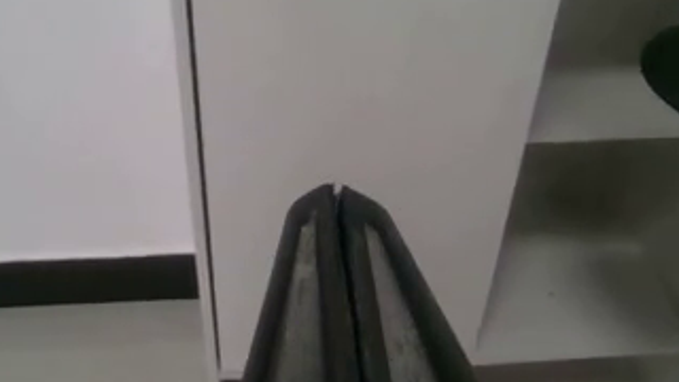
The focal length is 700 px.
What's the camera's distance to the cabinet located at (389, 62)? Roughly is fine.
The depth is 16 inches.

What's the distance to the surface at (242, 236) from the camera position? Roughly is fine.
Somewhere near 18 inches.

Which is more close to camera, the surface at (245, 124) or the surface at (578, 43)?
Should be the surface at (245, 124).

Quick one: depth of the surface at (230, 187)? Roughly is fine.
17 inches from the camera.

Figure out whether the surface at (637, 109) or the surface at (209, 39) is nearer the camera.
The surface at (209, 39) is nearer.

